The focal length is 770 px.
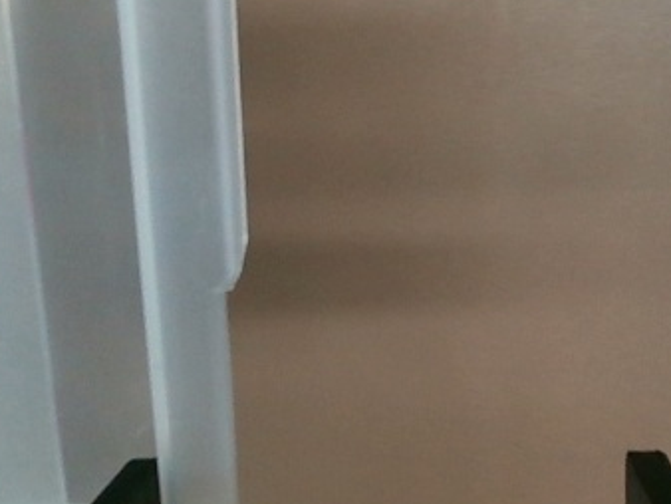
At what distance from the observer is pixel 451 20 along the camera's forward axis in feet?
0.924

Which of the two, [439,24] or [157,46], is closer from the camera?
[157,46]

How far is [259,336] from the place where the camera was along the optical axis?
337mm

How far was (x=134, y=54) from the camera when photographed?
0.159 meters

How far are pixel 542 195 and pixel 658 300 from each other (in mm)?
67

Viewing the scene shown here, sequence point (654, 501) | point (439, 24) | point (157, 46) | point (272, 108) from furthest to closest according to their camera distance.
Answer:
1. point (272, 108)
2. point (439, 24)
3. point (157, 46)
4. point (654, 501)

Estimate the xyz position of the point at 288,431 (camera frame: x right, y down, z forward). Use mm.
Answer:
(-19, 78, 350)

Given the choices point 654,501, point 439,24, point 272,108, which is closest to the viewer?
point 654,501

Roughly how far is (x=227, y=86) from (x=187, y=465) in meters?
0.076

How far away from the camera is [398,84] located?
29.3 cm

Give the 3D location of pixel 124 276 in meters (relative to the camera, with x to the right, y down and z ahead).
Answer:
(-0.073, 0.008, 0.287)

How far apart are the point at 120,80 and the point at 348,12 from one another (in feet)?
0.281

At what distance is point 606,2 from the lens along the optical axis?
270 mm

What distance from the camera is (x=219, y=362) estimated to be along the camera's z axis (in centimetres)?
16.2

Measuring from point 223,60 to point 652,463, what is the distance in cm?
11.3

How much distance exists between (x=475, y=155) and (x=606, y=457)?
0.147 m

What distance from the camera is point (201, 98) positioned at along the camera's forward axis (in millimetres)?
159

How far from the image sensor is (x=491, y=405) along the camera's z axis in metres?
0.331

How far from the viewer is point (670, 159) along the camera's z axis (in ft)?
0.936

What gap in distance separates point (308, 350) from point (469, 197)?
0.095m

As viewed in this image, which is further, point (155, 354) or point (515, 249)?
point (515, 249)

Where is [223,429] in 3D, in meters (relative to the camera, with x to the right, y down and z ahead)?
(-0.022, 0.035, 0.163)

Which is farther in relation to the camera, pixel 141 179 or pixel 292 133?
pixel 292 133
